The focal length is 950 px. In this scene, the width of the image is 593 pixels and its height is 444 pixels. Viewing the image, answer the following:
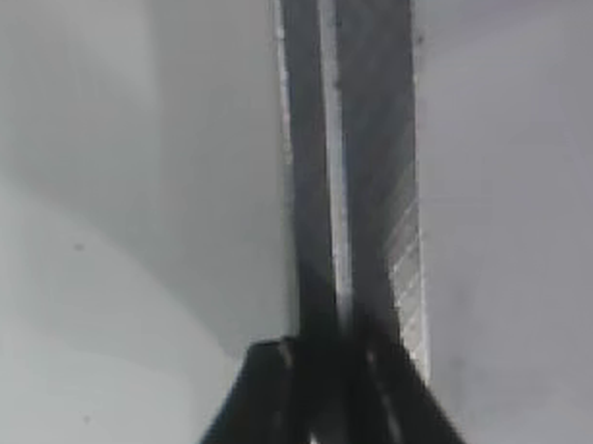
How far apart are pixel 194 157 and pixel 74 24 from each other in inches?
0.82

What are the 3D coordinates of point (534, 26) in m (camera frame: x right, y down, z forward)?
(0.028, -0.023, 0.109)

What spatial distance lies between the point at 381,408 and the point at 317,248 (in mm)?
23

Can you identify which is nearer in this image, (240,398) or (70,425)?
(240,398)

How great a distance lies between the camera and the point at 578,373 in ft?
0.410

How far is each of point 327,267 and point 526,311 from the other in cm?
2.7

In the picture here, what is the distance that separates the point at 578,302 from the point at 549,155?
0.067 feet

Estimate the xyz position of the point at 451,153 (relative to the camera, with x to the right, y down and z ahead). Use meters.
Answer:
(0.019, -0.008, 0.113)

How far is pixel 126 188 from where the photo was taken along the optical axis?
116 millimetres

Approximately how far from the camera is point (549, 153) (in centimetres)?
11.4

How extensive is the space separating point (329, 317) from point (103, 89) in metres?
0.039

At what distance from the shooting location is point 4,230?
11.8 cm

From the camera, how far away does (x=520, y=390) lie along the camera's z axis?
126 millimetres

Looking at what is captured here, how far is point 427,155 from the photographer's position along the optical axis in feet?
0.371

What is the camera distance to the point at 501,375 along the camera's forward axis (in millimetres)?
125

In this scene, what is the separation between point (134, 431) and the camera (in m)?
0.130

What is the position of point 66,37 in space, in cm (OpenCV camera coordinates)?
(-2.7, -2.1, 11.0)

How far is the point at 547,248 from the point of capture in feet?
0.389

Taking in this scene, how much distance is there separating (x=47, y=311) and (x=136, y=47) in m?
0.037

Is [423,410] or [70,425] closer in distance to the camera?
[423,410]
